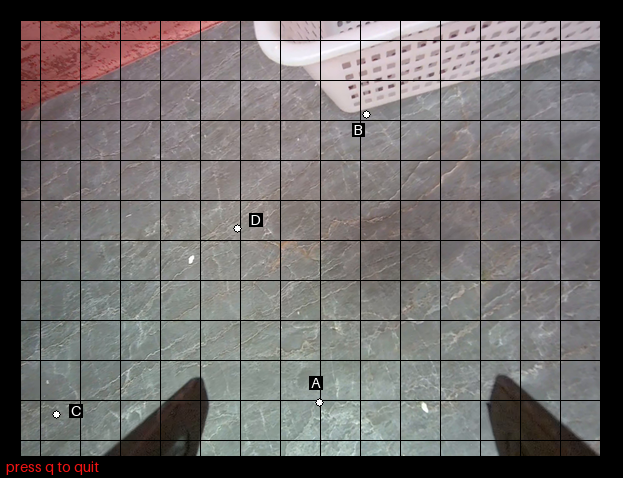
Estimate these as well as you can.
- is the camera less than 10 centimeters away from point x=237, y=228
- no
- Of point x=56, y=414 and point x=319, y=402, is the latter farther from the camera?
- no
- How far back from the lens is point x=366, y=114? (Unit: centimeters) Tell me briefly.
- About 27.3 centimeters from the camera.
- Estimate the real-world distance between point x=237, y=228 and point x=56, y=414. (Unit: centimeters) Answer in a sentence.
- They're about 22.3 centimeters apart.
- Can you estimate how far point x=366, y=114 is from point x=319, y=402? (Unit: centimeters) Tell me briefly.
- Straight line: 23.7 centimeters.
